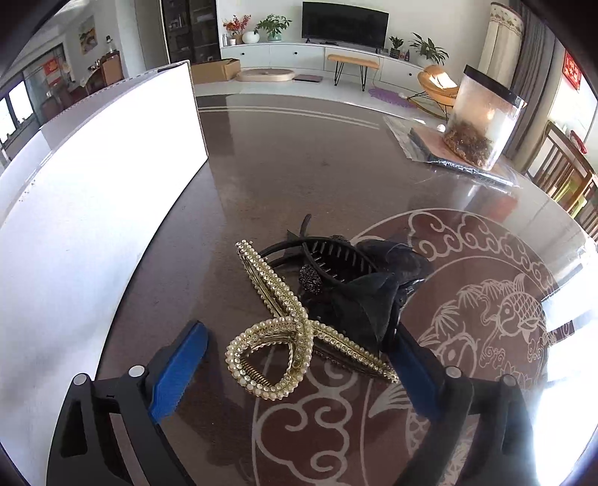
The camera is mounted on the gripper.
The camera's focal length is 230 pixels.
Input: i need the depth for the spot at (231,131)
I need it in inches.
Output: 8.9 inches
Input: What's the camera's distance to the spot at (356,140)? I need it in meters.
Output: 0.219 meters
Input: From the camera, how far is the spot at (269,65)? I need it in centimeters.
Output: 184.1 centimeters
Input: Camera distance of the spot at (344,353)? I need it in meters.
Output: 0.102 meters
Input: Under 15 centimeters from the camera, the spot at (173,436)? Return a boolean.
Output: true
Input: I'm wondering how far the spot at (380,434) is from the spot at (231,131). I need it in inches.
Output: 11.7 inches
